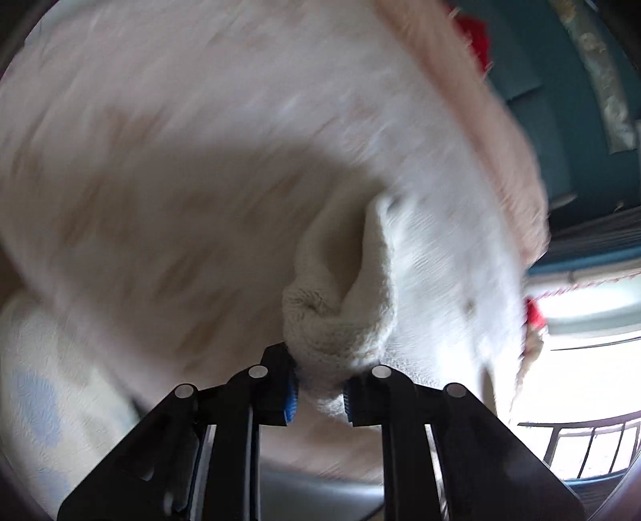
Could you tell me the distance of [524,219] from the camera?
0.98m

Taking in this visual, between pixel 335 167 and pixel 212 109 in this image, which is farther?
pixel 335 167

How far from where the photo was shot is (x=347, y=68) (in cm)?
26.7

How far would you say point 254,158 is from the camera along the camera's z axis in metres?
0.16

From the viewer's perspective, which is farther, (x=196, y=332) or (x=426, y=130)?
(x=426, y=130)

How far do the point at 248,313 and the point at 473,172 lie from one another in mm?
712

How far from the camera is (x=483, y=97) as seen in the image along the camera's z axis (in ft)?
1.96

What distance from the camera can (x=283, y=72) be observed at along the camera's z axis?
19.2 centimetres

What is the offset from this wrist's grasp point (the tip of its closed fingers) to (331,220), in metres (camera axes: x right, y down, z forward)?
(0.009, -0.065, 0.058)

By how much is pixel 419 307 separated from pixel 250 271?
0.20 metres

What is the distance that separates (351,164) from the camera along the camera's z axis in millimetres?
229

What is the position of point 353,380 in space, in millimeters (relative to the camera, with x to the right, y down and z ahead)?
(12, 42, 79)

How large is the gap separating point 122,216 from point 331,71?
0.28m

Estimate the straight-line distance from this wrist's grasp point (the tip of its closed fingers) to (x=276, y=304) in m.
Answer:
0.04

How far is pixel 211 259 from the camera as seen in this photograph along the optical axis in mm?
135

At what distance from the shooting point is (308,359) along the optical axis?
86 millimetres

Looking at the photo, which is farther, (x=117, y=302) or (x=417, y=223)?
(x=417, y=223)

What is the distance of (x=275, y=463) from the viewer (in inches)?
5.40

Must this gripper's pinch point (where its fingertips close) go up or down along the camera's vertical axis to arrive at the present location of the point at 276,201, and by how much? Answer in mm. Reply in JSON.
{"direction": "up", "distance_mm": 76}

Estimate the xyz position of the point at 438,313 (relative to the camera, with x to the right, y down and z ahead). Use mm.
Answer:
(154, 70, 292)

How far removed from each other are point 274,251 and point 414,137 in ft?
1.06

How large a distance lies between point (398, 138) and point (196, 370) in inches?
13.96

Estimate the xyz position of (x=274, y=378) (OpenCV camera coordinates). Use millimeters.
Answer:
(-15, 40, 75)

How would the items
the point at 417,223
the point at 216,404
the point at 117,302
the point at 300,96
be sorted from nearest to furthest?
1. the point at 216,404
2. the point at 117,302
3. the point at 300,96
4. the point at 417,223

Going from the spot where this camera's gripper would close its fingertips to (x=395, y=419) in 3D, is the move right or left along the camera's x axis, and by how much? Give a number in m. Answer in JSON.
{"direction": "right", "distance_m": 0.020}

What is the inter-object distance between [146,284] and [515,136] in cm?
152.4

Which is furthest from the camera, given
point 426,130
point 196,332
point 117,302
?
point 426,130
